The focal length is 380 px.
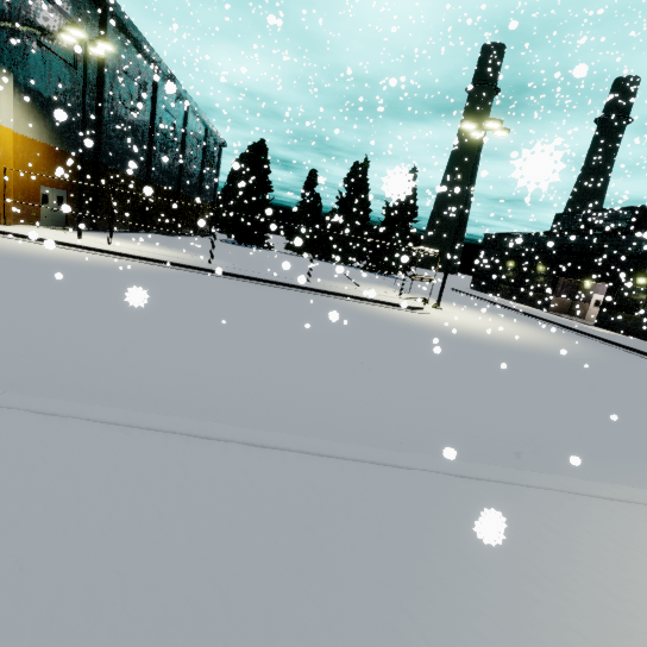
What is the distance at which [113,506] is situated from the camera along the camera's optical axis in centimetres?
297

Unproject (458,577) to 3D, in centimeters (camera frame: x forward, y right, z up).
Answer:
(298, 107, -202)

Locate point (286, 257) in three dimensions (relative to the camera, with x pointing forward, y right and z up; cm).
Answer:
(4392, -439, 750)

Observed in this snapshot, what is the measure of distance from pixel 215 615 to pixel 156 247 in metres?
26.9

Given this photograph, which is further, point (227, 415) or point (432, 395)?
point (432, 395)

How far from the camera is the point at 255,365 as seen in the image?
7.54 metres

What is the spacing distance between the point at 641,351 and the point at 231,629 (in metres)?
25.1

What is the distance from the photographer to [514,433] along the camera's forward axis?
6.78 m

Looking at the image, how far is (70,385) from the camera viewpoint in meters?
5.27

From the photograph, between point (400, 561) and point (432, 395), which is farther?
point (432, 395)

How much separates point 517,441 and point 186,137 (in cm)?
5183

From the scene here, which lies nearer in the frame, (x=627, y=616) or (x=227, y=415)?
(x=627, y=616)

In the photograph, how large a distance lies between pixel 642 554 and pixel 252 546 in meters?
3.81

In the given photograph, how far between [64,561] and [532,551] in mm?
3795

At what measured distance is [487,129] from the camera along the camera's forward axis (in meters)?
20.9

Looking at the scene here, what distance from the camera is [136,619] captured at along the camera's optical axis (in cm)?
217

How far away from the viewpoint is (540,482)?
465 centimetres

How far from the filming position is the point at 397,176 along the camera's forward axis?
200 cm

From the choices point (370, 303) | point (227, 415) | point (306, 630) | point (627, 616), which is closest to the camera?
point (306, 630)

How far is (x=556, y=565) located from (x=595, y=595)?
310mm

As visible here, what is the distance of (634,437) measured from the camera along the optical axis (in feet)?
25.9

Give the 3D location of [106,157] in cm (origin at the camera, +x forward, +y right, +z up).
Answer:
(2970, -1699, 1289)

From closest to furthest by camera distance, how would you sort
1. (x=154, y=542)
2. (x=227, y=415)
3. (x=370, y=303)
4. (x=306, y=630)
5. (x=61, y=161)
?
(x=306, y=630), (x=154, y=542), (x=227, y=415), (x=370, y=303), (x=61, y=161)
